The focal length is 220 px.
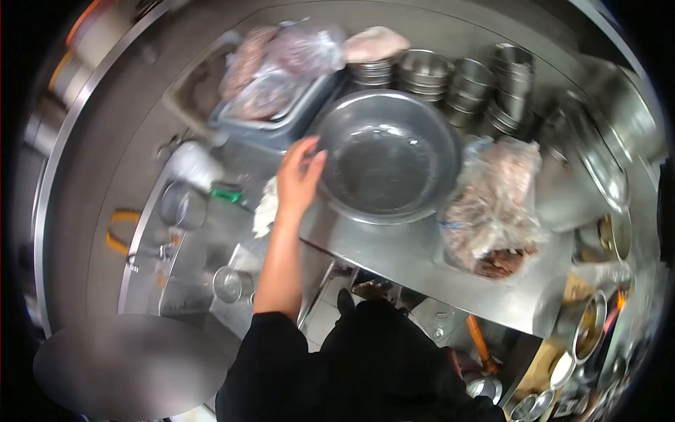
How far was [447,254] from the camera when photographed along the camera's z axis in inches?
16.45

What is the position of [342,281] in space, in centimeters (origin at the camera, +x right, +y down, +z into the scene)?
(-2.4, 45.3, 140.0)

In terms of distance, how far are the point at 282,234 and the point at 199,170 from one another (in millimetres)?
478

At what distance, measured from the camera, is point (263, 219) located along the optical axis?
0.600m

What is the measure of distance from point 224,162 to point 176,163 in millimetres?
213

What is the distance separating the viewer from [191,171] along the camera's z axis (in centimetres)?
56.9

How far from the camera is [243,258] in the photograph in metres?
1.029

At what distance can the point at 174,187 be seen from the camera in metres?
0.663

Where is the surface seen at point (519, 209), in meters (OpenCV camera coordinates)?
(0.371, -0.009, 0.354)

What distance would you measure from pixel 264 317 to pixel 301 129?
497 mm

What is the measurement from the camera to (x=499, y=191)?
14.31 inches

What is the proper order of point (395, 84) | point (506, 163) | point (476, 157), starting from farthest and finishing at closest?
point (395, 84), point (476, 157), point (506, 163)

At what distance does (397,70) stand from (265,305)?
673 millimetres

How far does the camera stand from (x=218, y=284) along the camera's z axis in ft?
2.845

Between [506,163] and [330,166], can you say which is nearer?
[506,163]

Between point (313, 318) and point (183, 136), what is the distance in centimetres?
133.1

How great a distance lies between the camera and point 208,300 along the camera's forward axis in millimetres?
885

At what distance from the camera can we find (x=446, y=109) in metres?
0.627

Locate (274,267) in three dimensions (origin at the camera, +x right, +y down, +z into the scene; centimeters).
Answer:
(-12.9, 9.7, 36.7)

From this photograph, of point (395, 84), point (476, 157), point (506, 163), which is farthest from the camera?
point (395, 84)

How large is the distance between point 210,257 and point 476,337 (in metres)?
1.513

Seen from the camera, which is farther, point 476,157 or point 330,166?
point 330,166
